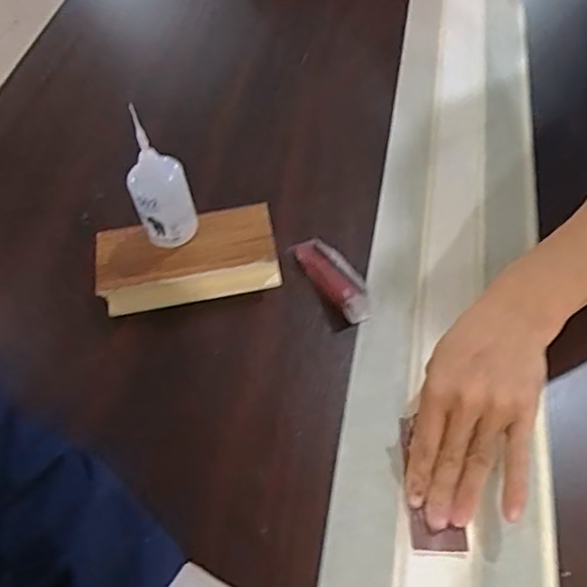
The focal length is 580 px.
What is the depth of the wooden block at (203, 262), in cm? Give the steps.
Opposite edges: (94, 278), (275, 245)
True size ≈ 17.4 cm
Size in the image = √((275 - 94)² + (278 - 245)²) = 184 px
Depth = focal length × true size / size in the image = 580 × 17.4 / 184 = 54.8 cm
